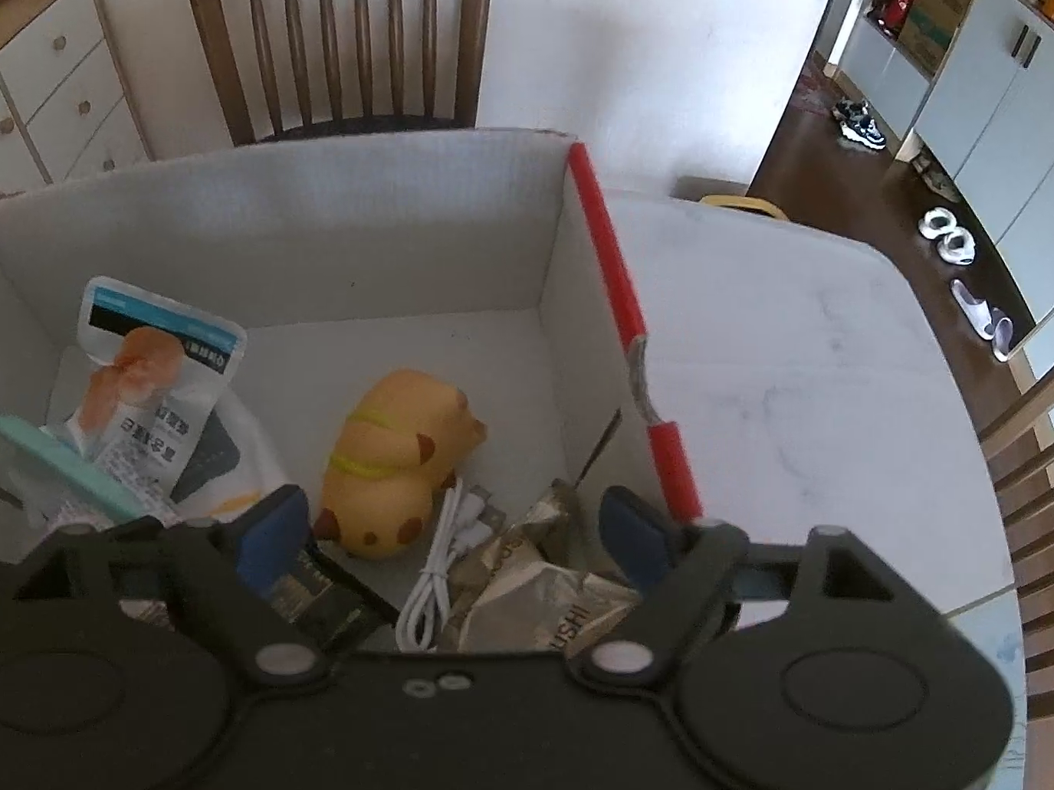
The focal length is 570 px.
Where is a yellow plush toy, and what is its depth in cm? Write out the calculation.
Position in the image: (402, 444)
Opposite edges: (339, 541), (446, 384)
Size in pixels = √((446 - 339)² + (541 - 384)²) = 190 px
Physical size ≈ 7.1 cm
Depth = focal length · physical size / size in pixels = 570 · 7.1 / 190 = 21.3 cm
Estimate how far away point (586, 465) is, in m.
0.222
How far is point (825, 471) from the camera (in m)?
0.252
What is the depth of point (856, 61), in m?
1.891
